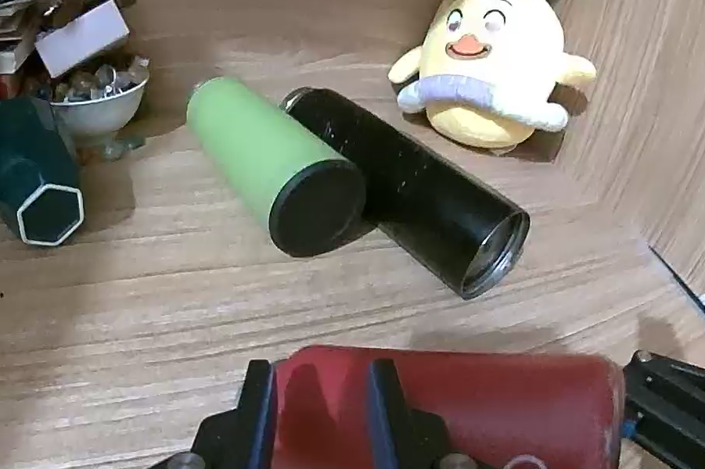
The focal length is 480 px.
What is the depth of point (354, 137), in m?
0.315
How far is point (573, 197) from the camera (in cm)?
43.6
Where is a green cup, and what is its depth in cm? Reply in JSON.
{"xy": [295, 184], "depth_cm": 25.5}
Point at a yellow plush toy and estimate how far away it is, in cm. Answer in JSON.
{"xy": [490, 60], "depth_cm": 39.8}
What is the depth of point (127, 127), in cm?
40.1
